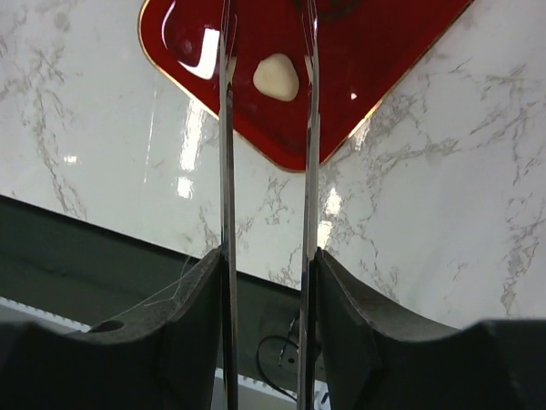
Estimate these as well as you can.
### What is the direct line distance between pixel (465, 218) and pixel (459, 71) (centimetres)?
11.2

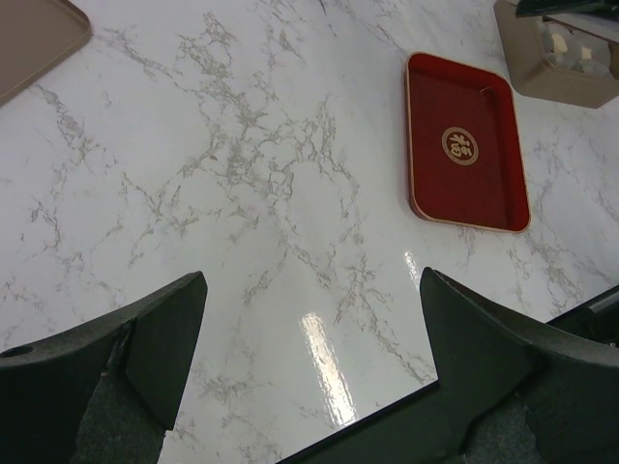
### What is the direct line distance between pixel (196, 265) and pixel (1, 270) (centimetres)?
15.7

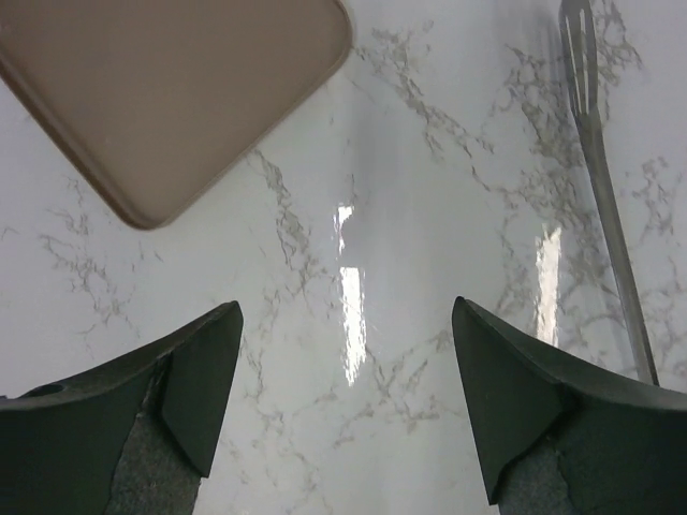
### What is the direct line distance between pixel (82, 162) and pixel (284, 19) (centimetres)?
16.2

